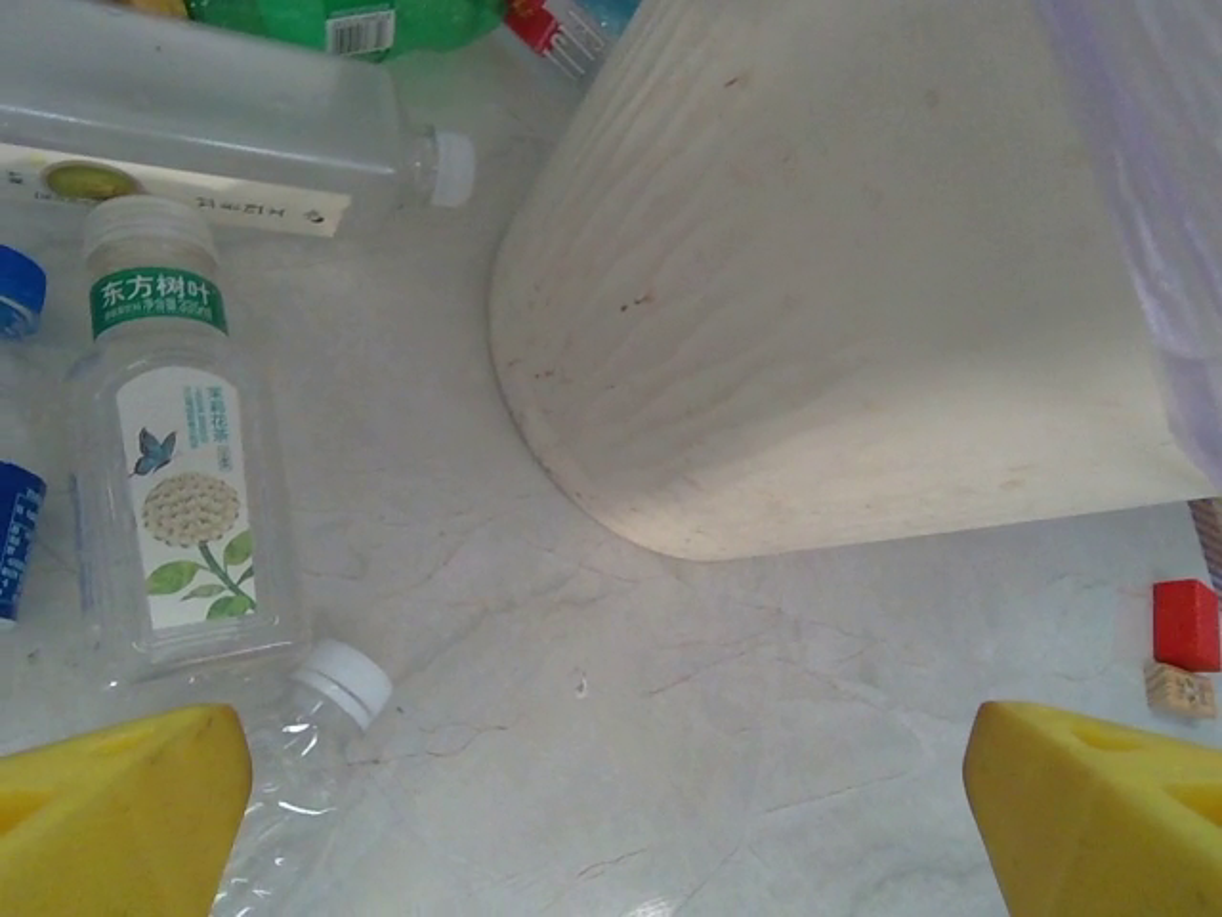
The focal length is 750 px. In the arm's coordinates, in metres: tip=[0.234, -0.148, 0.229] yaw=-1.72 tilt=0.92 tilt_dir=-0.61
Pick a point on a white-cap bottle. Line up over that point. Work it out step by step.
White-cap bottle: pixel (316, 734)
Going straight down, the gripper lands at: (320, 737)
Gap right in the image ≈ -0.002 m
Gap up in the image ≈ 0.001 m
Image right, in the arm's axes = (cos(yaw), sin(yaw)) = (cos(-1.72), sin(-1.72)) = (-0.149, -0.989)
Image up, in the arm's axes = (-sin(yaw), cos(yaw)) = (0.989, -0.149)
Move = gap right × image right + gap up × image up = -0.002 × (-0.149, -0.989) + 0.001 × (0.989, -0.149) = (0.001, 0.002) m
New position = tip + move = (0.234, -0.148) + (0.001, 0.002) = (0.235, -0.146) m
Distance to move = √(0.001² + 0.002²) = 0.002 m
Lined up before the move (within 0.02 m)? 0.002 < 0.02, so yes
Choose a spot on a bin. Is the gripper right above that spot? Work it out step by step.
Bin: pixel (841, 287)
Going straight down, the gripper lands at: (320, 737)
Gap right in the image ≈ 0.072 m
Gap up in the image ≈ 0.096 m
Image right, in the arm's axes = (cos(yaw), sin(yaw)) = (cos(-1.72), sin(-1.72)) = (-0.149, -0.989)
Image up, in the arm's axes = (-sin(yaw), cos(yaw)) = (0.989, -0.149)
Move = gap right × image right + gap up × image up = 0.072 × (-0.149, -0.989) + 0.096 × (0.989, -0.149) = (0.084, -0.086) m
New position = tip + move = (0.234, -0.148) + (0.084, -0.086) = (0.318, -0.234) m
Distance to move = √(0.084² + (-0.086)²) = 0.120 m
Lined up (within 0.02 m)? 0.120 ≥ 0.02, so no
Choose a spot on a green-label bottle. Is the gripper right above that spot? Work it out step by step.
Green-label bottle: pixel (174, 480)
Going straight down, the gripper lands at: (320, 737)
Gap right in the image ≈ -0.054 m
Gap up in the image ≈ 0.069 m
Image right, in the arm's axes = (cos(yaw), sin(yaw)) = (cos(-1.72), sin(-1.72)) = (-0.149, -0.989)
Image up, in the arm's axes = (-sin(yaw), cos(yaw)) = (0.989, -0.149)
Move = gap right × image right + gap up × image up = -0.054 × (-0.149, -0.989) + 0.069 × (0.989, -0.149) = (0.076, 0.043) m
New position = tip + move = (0.234, -0.148) + (0.076, 0.043) = (0.310, -0.105) m
Distance to move = √(0.076² + 0.043²) = 0.087 m
Lined up (within 0.02 m)? 0.087 ≥ 0.02, so no
